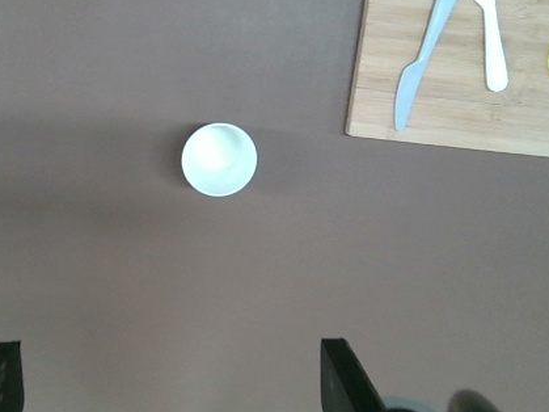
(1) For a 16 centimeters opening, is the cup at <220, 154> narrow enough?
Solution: Yes.
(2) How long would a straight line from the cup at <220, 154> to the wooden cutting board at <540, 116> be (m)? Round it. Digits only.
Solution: 0.38
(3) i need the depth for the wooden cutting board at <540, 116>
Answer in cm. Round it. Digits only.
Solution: 59
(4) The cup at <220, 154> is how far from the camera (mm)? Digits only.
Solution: 531
